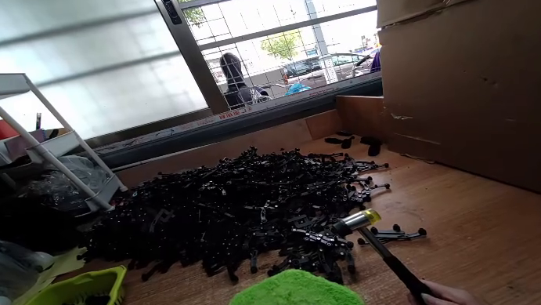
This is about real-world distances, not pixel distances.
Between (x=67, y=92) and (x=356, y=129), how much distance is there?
105.0cm

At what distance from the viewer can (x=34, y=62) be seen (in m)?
0.74

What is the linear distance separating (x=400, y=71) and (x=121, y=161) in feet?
3.10

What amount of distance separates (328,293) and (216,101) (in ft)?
2.60

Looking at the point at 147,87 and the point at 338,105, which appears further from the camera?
the point at 338,105

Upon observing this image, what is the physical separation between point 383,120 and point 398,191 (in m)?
0.32

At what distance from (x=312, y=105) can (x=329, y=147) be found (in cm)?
23.8

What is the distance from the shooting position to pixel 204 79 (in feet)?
2.77

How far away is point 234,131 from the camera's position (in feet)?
3.01

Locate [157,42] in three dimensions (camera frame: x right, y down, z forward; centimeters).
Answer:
(-38.7, -50.0, 80.2)

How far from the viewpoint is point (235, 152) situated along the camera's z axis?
0.93 meters

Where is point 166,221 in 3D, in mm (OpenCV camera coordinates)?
(-228, 198, 538)

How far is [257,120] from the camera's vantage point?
91.8cm

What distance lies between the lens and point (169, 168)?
0.92 metres

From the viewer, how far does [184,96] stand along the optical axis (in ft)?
2.90

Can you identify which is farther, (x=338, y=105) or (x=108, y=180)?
(x=338, y=105)

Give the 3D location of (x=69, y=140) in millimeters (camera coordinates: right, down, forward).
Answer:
(-614, -49, 724)

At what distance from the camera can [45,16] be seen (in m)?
0.71

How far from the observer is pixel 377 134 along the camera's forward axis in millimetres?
808

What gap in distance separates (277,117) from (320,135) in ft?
0.71

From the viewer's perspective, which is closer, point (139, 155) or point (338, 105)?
point (139, 155)
